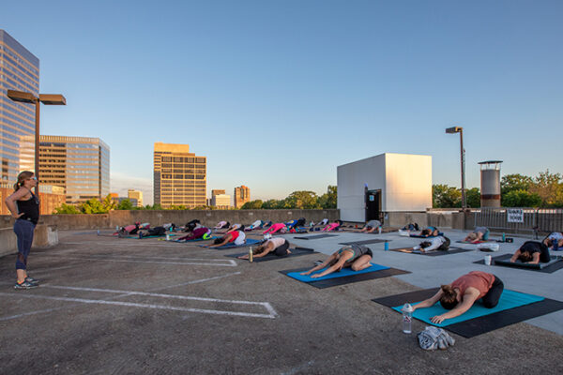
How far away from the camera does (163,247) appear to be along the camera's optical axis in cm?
1151

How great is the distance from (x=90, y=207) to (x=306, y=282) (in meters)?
22.9

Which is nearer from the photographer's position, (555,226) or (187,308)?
(187,308)

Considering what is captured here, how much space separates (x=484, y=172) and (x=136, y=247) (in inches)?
965

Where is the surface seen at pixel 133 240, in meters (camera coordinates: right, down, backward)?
(-7.14, 2.56, -13.98)

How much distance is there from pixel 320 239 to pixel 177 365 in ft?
37.2

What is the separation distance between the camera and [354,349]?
10.4ft

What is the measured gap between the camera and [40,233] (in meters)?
11.4

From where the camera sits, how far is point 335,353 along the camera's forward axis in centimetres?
306

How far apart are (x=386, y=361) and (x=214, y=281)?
4019 mm

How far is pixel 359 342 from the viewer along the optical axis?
3.31 m

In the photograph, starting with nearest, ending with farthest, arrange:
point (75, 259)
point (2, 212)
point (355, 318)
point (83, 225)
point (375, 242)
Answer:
point (355, 318)
point (75, 259)
point (375, 242)
point (83, 225)
point (2, 212)

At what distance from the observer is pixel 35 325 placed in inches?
151

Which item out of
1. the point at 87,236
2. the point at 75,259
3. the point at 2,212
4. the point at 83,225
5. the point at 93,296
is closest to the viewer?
the point at 93,296

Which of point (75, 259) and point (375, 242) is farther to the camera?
point (375, 242)

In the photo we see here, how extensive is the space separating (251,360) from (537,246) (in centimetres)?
823

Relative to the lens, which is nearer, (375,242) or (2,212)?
(375,242)

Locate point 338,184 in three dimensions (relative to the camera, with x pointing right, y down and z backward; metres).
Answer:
(5.25, -0.30, -26.73)

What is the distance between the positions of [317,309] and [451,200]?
43.4 m

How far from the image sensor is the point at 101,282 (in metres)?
6.02

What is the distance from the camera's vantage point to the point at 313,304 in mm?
4645

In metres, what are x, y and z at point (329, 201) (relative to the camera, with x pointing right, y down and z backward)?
(7.32, 2.06, -43.78)

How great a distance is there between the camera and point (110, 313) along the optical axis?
4.24 meters
